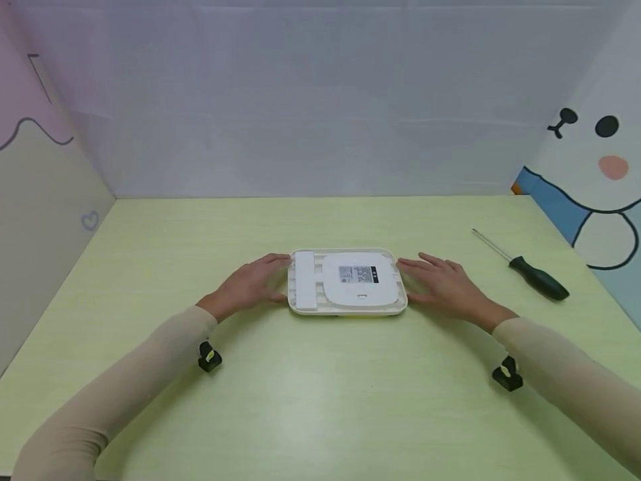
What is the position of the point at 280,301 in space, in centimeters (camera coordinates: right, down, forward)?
(-6.7, 11.0, 52.0)

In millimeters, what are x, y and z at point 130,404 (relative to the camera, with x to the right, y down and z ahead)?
(-210, 201, 330)

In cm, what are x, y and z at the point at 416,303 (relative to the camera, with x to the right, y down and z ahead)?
(15.6, 11.5, 54.5)

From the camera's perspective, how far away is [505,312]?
0.47 m

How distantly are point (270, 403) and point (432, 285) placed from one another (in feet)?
1.01

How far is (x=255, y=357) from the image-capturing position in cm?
47.1

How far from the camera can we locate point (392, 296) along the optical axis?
54.9 centimetres

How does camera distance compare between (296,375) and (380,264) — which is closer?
(296,375)

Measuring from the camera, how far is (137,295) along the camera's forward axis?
0.56 meters

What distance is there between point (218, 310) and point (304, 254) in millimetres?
219

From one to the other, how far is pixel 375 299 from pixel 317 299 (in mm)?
96

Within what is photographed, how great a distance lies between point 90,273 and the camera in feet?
1.88

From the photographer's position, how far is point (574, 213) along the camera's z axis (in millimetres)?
678

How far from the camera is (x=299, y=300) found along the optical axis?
53.3 cm

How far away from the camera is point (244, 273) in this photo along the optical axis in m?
0.51

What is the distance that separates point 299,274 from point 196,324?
0.701 feet

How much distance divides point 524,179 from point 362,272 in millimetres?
466

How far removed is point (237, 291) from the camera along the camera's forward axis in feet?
1.53

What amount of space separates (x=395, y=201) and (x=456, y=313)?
31.6 centimetres
